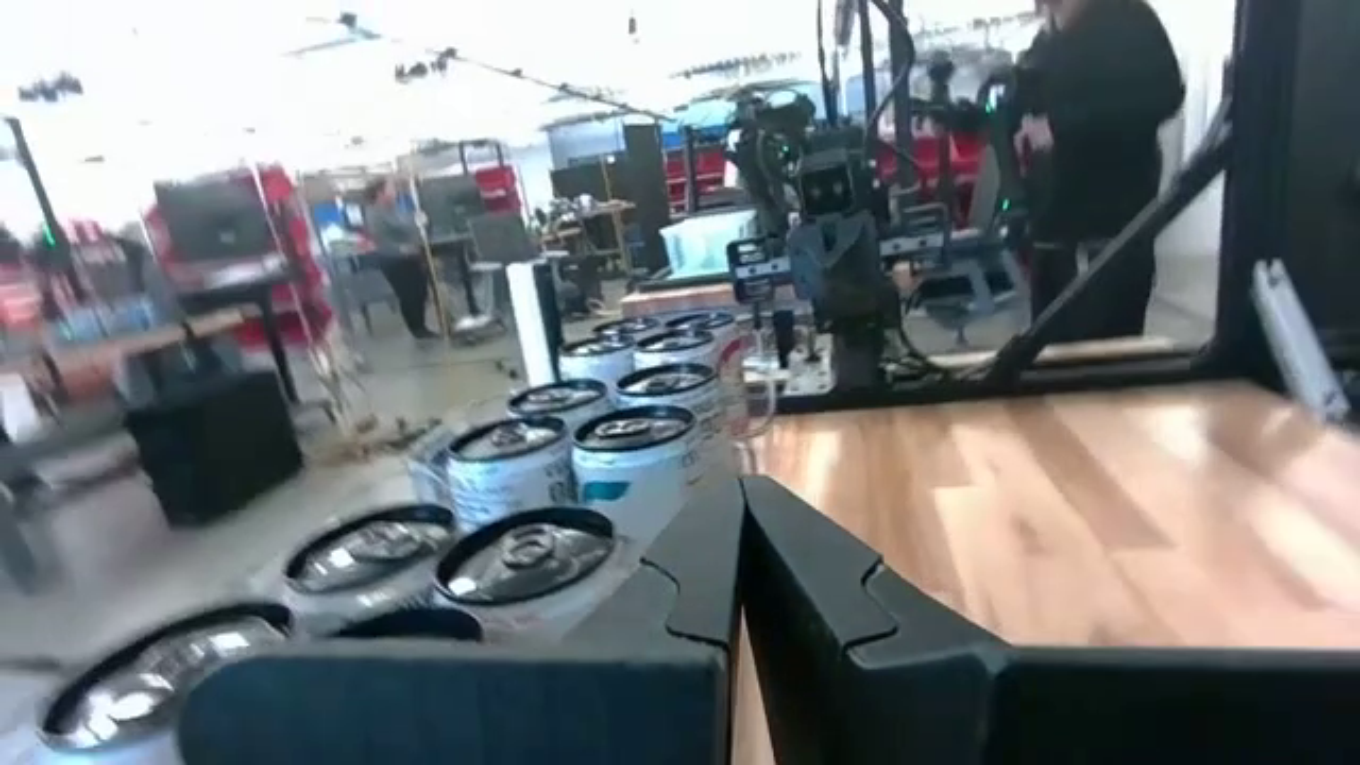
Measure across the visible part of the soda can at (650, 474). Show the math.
Actual size ≈ 5.1 cm
Opposite edges: (581, 486), (703, 465)
Apparent size = √((703 − 581)² + (486 − 465)²) = 124 px
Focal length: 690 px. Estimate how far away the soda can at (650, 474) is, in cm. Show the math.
Distance = focal length × actual size / apparent size = 690 × 5.1 / 124 = 28.4 cm
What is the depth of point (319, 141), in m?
3.692
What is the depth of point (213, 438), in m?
3.107
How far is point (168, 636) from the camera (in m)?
0.181
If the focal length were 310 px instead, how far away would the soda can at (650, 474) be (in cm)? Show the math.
Distance = focal length × actual size / apparent size = 310 × 5.1 / 124 = 12.8 cm
